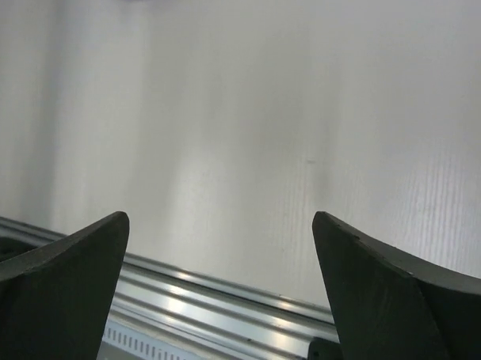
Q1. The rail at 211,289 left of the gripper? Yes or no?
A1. yes

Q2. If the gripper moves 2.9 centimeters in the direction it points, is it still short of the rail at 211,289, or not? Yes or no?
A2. yes

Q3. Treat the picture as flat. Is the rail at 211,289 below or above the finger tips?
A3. below

